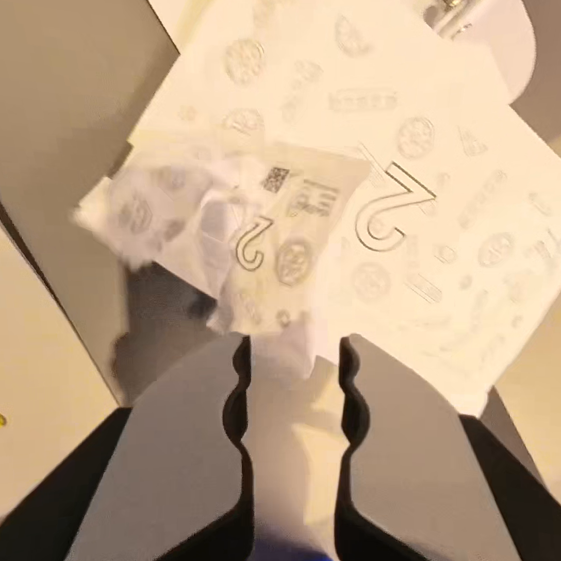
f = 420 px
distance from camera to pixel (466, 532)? Approx. 60 mm.
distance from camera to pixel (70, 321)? Approx. 203 mm.
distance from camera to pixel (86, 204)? Approx. 194 mm.
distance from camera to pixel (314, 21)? Approx. 209 mm.
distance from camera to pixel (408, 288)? Approx. 214 mm.
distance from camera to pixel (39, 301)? Approx. 196 mm.
